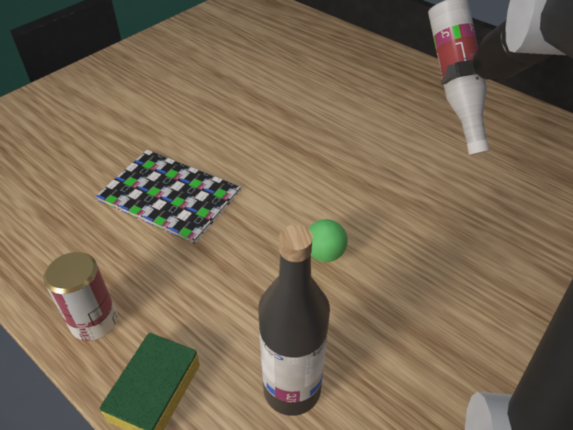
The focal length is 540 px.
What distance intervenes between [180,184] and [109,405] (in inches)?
16.33

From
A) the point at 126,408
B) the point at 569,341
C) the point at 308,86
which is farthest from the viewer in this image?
the point at 308,86

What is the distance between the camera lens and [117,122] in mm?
1088

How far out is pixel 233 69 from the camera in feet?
4.013

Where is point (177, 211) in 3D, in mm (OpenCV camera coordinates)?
(-182, -5, 906)

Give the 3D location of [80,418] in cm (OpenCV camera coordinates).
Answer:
(-58.1, 57.5, 152.0)

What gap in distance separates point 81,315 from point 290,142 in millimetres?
519

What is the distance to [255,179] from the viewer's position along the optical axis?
0.975 m

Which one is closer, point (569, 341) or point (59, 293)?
point (569, 341)

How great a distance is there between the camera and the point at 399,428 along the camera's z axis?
669 millimetres

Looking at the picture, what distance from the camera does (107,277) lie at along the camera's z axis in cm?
82.4

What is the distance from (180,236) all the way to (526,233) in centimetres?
56.9

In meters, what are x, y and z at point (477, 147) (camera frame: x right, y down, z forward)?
(0.287, -0.101, 0.811)

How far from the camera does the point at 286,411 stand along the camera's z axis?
670 mm

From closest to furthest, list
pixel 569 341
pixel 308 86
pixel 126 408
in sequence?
1. pixel 569 341
2. pixel 126 408
3. pixel 308 86

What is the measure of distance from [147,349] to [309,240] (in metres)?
0.331

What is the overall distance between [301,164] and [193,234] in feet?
0.837

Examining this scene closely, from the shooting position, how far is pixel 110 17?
2.400 metres

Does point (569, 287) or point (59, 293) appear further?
point (59, 293)

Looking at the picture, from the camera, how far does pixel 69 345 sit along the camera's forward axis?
745mm

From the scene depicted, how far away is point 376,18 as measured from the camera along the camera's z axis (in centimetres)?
131.0

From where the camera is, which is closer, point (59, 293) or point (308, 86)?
point (59, 293)

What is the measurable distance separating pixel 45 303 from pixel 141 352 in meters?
0.199
